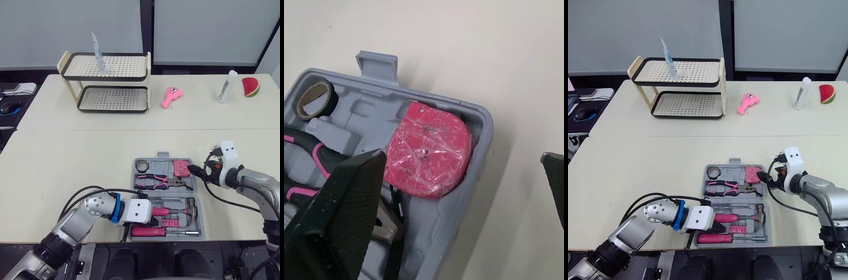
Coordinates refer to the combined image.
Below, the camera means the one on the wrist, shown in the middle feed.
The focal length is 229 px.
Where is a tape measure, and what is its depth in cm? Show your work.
Position in the image: (431, 156)
Edge pixels: (411, 195), (445, 111)
Span in pixels = √((445 - 411)² + (195 - 111)²) = 91 px
Physical span ≈ 5.7 cm
Distance from the camera = focal length · physical span / span in pixels = 229 · 5.7 / 91 = 14.3 cm
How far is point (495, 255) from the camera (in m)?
0.124
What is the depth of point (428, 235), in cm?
13.5
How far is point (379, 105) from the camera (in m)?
0.182
